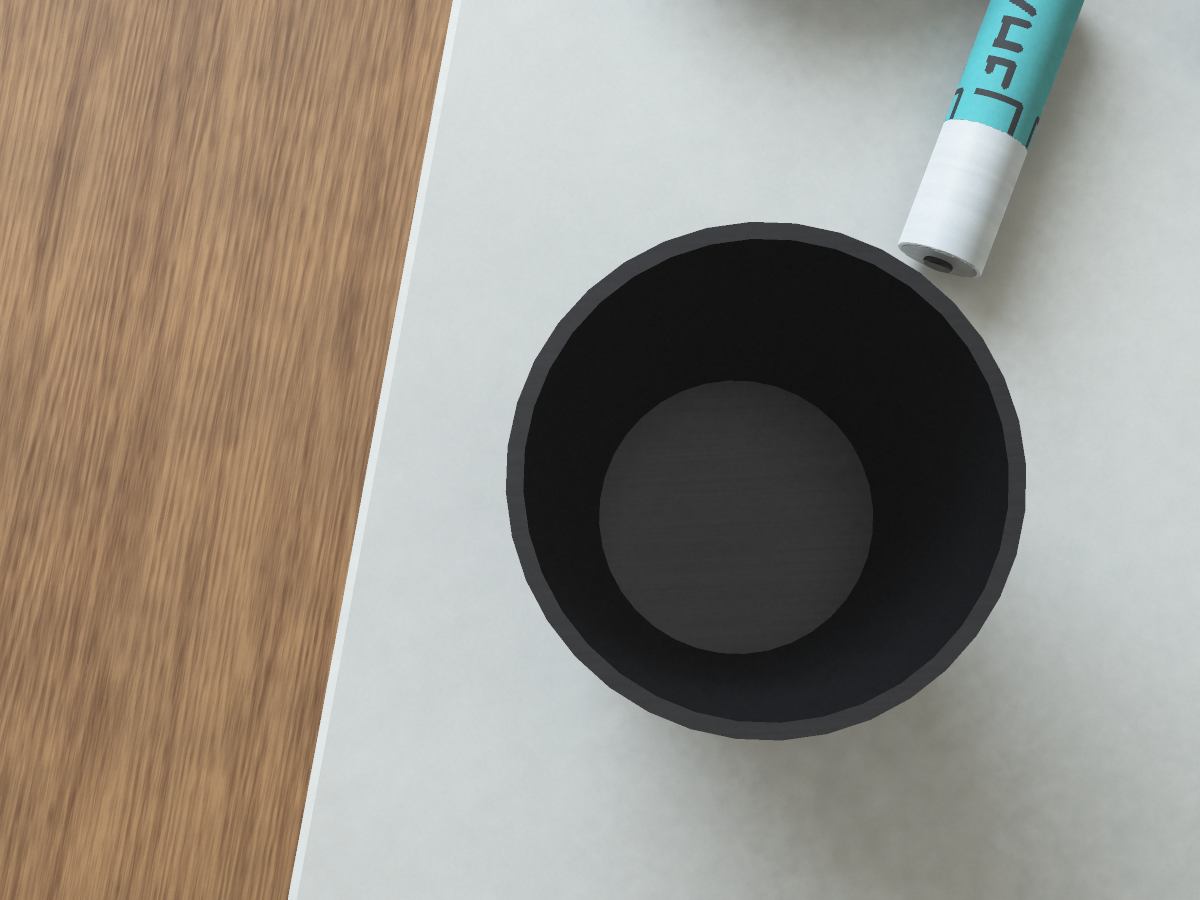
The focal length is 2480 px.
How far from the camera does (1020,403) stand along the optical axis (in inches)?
20.43

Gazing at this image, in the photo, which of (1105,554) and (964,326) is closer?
(964,326)

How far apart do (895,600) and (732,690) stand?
0.04 m

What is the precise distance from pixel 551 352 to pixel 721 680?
79 millimetres

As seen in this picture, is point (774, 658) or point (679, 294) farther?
point (774, 658)

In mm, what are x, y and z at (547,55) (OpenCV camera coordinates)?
(-11, -84, 526)

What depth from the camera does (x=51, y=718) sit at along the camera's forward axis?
1.40 metres

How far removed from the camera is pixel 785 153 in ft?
1.72

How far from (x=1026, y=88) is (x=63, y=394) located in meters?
1.00

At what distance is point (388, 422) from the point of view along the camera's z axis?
0.52 metres

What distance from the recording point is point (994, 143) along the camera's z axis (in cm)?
50.6

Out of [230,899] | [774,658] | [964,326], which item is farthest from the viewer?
[230,899]

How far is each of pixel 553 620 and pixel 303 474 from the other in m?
1.01

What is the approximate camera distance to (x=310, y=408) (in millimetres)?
1421

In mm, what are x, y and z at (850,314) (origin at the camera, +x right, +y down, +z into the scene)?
(46, -25, 457)

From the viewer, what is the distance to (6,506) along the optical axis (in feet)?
4.64

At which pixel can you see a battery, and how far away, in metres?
(987, 134), 0.506 metres

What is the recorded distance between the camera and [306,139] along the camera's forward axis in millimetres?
1437
